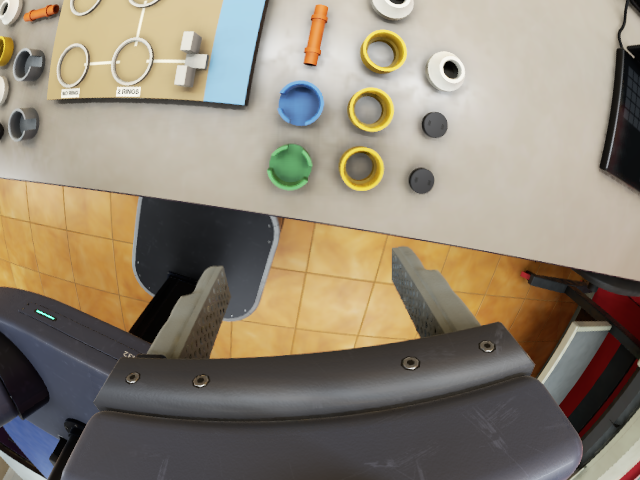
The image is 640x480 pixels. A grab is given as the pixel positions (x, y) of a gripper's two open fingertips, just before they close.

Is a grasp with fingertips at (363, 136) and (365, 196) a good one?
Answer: Yes

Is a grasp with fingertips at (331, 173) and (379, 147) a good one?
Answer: Yes

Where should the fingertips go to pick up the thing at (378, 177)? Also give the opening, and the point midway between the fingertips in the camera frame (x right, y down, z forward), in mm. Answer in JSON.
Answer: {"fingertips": [[339, 188], [378, 144]], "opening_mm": 71, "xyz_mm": [46, -87, 359]}

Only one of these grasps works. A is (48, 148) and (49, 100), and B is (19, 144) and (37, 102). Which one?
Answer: B

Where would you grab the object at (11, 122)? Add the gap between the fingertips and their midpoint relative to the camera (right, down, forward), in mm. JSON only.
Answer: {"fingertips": [[28, 100], [28, 146]], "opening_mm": 72, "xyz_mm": [-446, -177, 299]}

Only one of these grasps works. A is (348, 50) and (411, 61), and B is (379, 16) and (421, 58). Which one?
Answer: A

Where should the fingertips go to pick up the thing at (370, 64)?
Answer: [[359, 32], [401, 76]]

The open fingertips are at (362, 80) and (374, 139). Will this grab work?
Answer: Yes

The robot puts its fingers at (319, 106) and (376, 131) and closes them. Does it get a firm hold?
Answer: No

